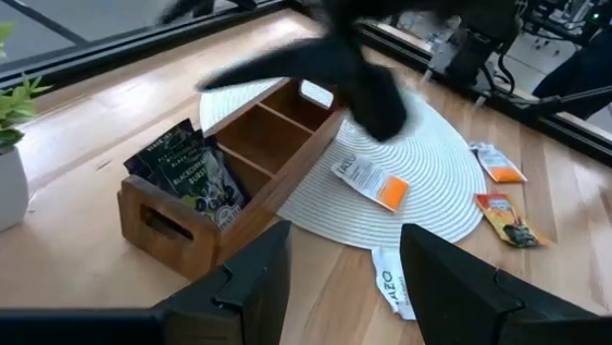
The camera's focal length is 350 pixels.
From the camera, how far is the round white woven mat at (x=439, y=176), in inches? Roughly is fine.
17 in
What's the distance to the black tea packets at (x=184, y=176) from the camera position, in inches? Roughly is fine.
10 in
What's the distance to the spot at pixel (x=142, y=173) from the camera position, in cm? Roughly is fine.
24 cm
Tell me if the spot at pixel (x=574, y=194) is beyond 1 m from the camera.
no
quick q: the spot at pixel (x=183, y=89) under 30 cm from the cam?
no
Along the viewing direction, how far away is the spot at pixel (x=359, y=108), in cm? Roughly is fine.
20 cm
